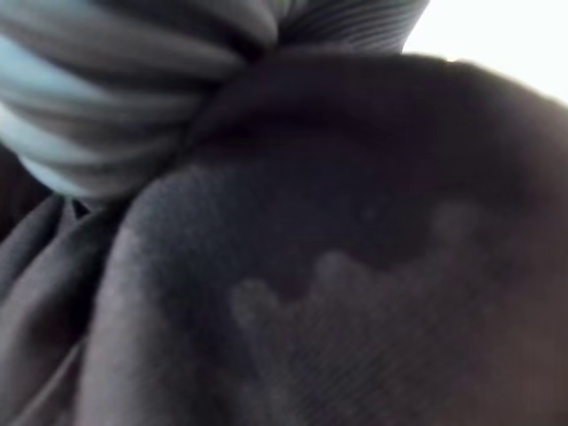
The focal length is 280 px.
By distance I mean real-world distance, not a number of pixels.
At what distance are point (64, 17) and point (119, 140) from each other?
2.3cm

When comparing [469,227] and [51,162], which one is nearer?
[469,227]

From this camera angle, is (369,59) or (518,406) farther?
(369,59)

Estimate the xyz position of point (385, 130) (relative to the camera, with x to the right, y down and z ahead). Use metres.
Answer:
(0.025, -0.021, 0.062)

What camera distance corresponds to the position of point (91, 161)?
0.218ft

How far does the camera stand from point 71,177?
7.5 centimetres

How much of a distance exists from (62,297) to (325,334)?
2.41 inches

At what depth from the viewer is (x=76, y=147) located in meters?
0.064

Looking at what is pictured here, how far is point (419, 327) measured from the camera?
48mm

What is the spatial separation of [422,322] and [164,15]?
0.067 m

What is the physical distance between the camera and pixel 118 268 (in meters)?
0.060

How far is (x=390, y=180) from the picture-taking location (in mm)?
58

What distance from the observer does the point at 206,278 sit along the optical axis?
0.188 ft

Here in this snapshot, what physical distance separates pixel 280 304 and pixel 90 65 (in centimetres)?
5.4

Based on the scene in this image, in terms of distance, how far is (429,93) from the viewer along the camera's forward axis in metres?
0.064

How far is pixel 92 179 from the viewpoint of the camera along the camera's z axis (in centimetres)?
7.4

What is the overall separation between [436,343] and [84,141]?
0.260 ft

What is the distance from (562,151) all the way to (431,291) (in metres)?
0.037

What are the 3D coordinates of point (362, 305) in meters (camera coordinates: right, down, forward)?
(0.017, 0.015, 0.051)

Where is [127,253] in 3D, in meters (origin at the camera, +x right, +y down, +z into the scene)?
(-0.031, 0.006, 0.060)

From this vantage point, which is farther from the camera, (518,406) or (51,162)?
(51,162)
